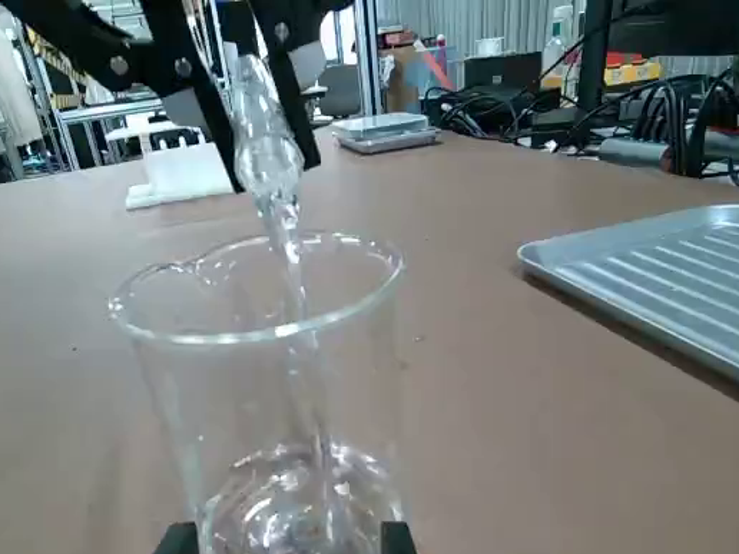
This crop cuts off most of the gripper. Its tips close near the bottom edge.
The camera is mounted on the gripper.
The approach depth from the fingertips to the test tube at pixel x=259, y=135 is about 5.6 centimeters.
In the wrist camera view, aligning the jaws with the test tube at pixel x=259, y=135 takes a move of 1.4 centimeters to the left and 12.4 centimeters up.
